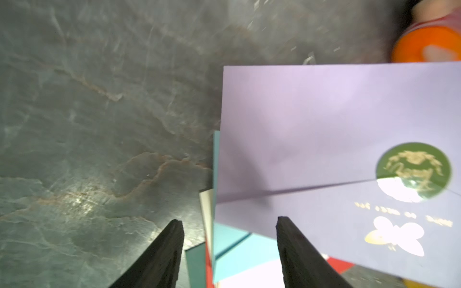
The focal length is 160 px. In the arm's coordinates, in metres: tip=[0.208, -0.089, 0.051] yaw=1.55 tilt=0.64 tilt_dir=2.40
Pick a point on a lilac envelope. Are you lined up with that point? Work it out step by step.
Lilac envelope: at (324, 119)
Spot straight below the gripper: (207, 203)
Error right in the picture ≈ 0.076 m
Error up in the picture ≈ 0.064 m
Picture right, in the arm's axes = (cos(yaw), sin(yaw)) = (cos(1.55), sin(1.55)) = (0.021, 1.000)
Picture up, in the arm's axes = (-sin(yaw), cos(yaw)) = (-1.000, 0.021)
Move = error right * picture right + error up * picture up = 0.076 * (0.021, 1.000) + 0.064 * (-1.000, 0.021) = (-0.062, 0.077) m
Goal = tip + move = (0.208, -0.089) + (-0.062, 0.077) = (0.146, -0.012) m
Length of the move = sqrt((-0.062)^2 + 0.077^2) = 0.099 m
Lined up (within 0.02 m)? 0.099 >= 0.02, so no
